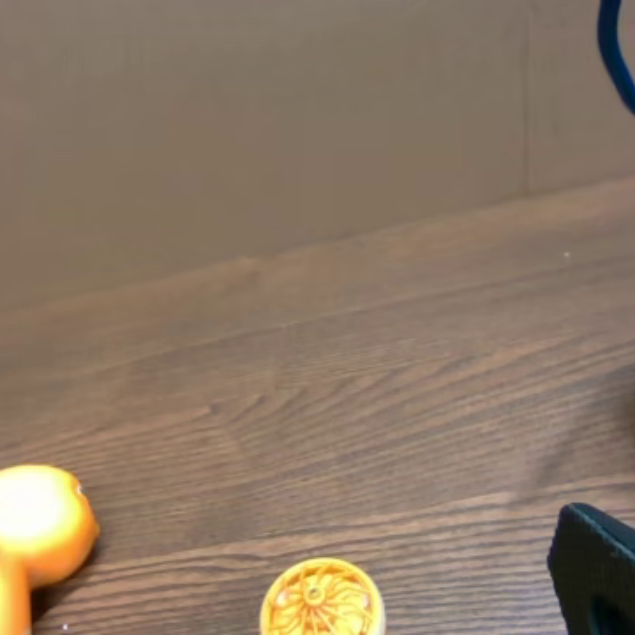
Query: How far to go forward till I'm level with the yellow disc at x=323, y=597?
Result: Approximately 9.1 cm.
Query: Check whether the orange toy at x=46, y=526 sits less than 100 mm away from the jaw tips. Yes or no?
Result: No
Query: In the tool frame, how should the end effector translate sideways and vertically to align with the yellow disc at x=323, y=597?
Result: You'd move 1.9 cm right and 13.5 cm down.
